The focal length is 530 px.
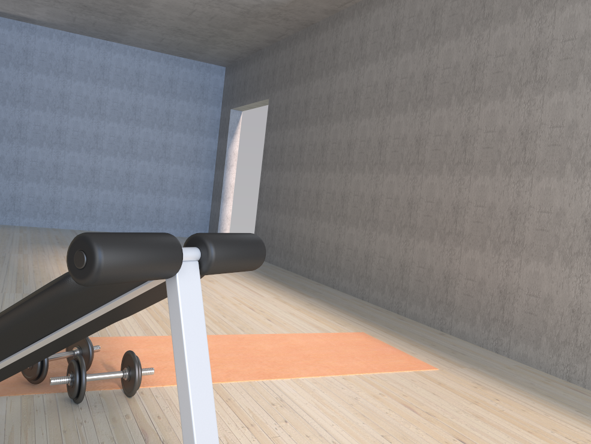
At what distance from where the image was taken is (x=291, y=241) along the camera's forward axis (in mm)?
5992

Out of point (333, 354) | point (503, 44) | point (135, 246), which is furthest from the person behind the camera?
point (503, 44)

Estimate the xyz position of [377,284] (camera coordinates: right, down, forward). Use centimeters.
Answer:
(70, 53, 452)

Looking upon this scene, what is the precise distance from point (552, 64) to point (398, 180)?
1.50 m

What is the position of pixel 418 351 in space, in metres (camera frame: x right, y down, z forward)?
(0.74, 0.78, 3.19)

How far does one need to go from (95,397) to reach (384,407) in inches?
45.9

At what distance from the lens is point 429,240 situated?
399 centimetres

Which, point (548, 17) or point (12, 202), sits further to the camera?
point (12, 202)

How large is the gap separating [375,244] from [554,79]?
1950mm

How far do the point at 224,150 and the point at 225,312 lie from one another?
4.97 m

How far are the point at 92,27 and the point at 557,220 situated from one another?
6.35 m

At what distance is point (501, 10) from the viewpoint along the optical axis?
11.7 feet

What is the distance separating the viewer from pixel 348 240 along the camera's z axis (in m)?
4.96

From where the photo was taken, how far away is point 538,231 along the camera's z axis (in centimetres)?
317

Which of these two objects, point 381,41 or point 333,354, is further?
point 381,41

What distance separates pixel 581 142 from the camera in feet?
9.77

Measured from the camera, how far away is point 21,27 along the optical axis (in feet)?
23.5

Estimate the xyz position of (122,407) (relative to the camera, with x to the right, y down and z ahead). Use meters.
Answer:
(-0.64, 0.68, 1.95)

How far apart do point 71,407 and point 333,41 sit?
4.57 metres

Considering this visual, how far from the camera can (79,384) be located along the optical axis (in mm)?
1884

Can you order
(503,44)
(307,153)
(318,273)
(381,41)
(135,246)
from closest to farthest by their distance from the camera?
(135,246), (503,44), (381,41), (318,273), (307,153)

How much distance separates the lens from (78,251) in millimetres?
798
